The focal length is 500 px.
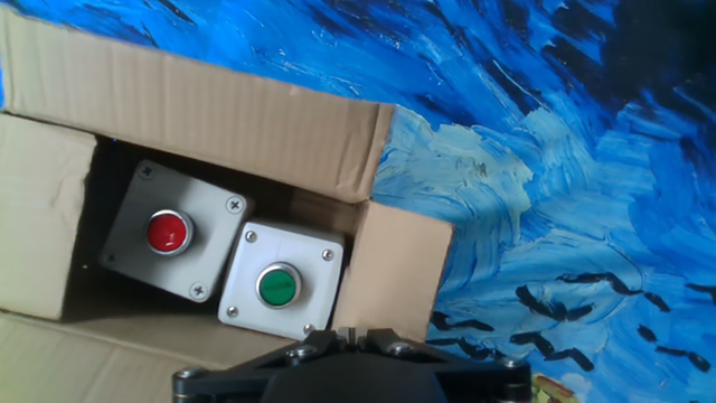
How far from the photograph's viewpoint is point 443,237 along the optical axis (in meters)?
0.27

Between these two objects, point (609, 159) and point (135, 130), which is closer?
point (135, 130)

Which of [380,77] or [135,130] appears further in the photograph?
[380,77]

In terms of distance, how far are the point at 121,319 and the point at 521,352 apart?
30.6 centimetres

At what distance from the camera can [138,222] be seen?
12.76 inches

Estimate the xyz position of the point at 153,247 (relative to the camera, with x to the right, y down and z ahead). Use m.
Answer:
(-0.128, 0.031, 0.314)

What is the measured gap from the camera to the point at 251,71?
0.42 meters

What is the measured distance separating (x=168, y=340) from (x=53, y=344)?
5.7 cm

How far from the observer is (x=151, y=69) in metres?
0.25

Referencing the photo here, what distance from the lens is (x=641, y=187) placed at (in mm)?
426

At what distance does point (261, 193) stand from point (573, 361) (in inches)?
11.52

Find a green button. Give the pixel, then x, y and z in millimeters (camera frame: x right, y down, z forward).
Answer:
(275, 284), at (-56, 57, 328)

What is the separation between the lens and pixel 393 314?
0.28 meters

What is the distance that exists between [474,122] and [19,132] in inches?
12.48

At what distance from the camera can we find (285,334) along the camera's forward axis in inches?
13.49

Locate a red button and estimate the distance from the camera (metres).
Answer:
(168, 233), 0.315 metres

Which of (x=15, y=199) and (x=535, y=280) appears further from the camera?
(x=535, y=280)

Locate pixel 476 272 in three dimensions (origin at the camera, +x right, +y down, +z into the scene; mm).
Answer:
(95, 63, 421)

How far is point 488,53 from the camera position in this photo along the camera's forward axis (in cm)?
42.4
